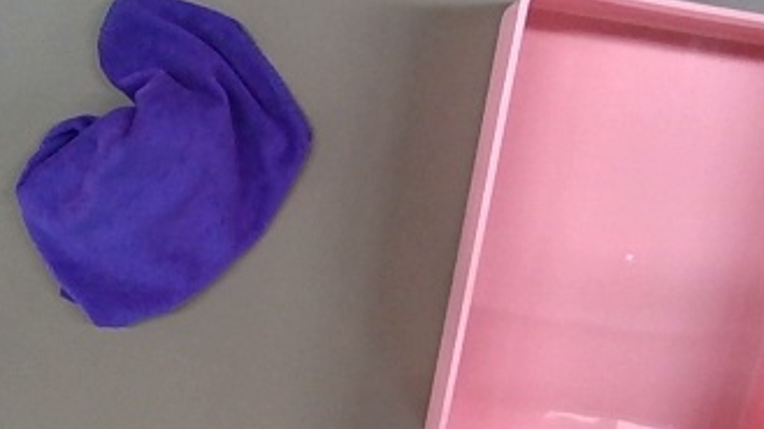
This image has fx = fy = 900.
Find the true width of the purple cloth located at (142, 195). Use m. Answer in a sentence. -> I'd put it at 0.140 m.
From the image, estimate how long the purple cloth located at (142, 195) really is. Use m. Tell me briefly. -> 0.209 m.
